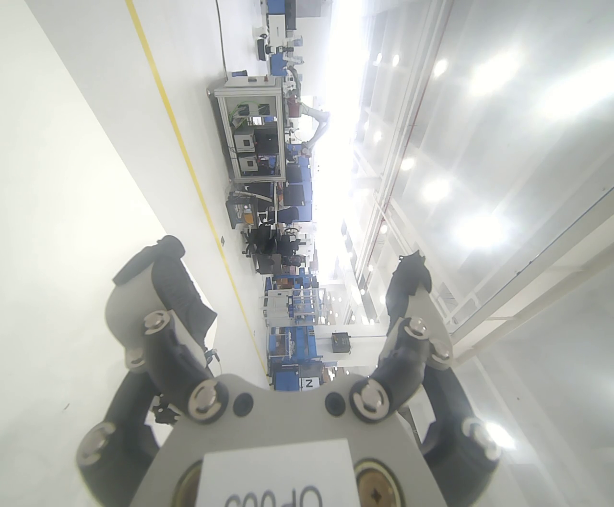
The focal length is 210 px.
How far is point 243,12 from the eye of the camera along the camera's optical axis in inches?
163.90

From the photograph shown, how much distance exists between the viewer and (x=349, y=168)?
223.25 inches

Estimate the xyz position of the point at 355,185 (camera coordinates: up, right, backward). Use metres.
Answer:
(1.802, 1.644, -5.813)

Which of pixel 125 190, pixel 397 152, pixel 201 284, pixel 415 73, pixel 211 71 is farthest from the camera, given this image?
pixel 397 152

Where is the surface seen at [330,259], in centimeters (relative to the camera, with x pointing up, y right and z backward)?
(-25.0, 109.6, -658.5)

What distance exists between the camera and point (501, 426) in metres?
3.874

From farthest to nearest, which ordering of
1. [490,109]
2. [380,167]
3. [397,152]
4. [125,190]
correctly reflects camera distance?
[380,167] → [397,152] → [490,109] → [125,190]

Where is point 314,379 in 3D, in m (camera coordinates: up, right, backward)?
(-3.724, 0.559, -6.249)

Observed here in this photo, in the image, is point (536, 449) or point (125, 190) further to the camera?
point (536, 449)

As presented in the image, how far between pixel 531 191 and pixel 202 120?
14.368ft

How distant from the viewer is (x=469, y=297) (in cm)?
412.9

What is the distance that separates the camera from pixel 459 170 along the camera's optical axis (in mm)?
3912

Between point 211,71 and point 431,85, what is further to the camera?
point 431,85

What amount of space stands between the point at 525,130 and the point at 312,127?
298.5cm

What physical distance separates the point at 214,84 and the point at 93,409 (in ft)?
11.557

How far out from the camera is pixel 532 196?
293.1 centimetres

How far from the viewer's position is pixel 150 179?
1576 millimetres

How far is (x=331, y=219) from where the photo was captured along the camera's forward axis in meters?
6.085

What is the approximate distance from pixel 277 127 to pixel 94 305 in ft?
10.783

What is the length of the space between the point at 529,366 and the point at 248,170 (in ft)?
18.200

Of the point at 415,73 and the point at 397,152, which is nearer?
the point at 415,73

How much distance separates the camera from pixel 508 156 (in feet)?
10.288

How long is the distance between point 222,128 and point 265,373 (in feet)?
19.442
